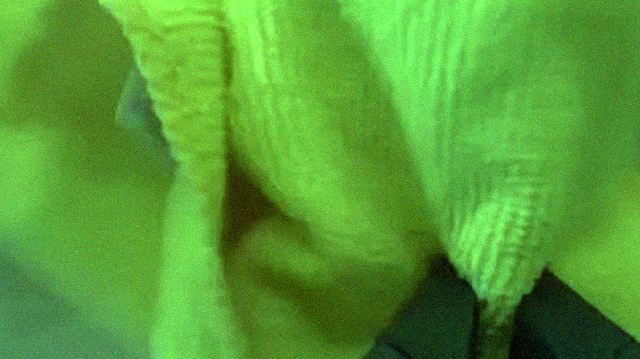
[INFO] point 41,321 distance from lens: 155 mm
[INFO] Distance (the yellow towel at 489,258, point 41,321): 109 mm
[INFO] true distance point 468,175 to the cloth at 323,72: 28 mm
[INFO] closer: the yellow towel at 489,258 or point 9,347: the yellow towel at 489,258
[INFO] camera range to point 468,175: 90 mm
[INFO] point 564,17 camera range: 87 mm
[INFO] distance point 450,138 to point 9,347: 117 mm
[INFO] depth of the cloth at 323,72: 101 mm
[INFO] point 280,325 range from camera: 116 mm
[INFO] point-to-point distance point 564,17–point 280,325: 69 mm
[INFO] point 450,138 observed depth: 90 mm
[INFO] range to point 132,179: 138 mm
